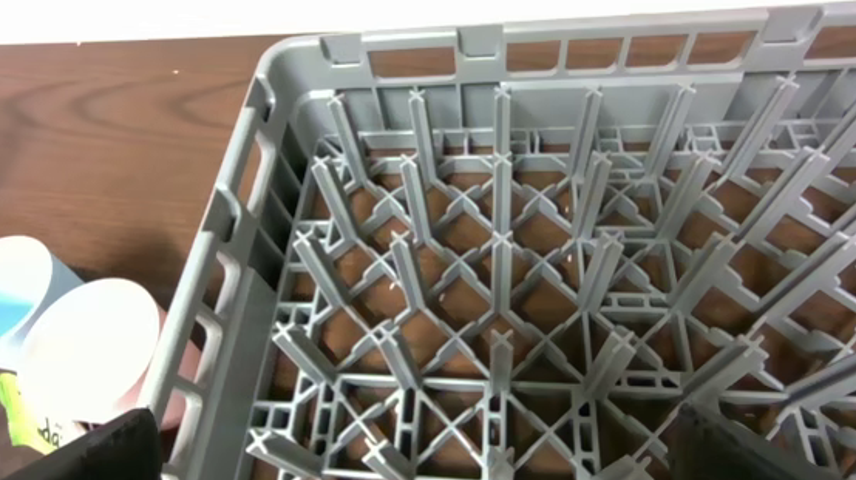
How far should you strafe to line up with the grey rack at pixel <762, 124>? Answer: right: 21.5 cm
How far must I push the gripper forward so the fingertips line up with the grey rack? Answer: 24.8 cm
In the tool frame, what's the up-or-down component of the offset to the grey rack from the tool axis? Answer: up: 2.3 cm
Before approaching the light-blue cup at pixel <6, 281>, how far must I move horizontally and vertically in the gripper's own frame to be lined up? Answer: left: 26.0 cm and down: 6.8 cm
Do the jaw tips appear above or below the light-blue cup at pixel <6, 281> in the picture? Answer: below
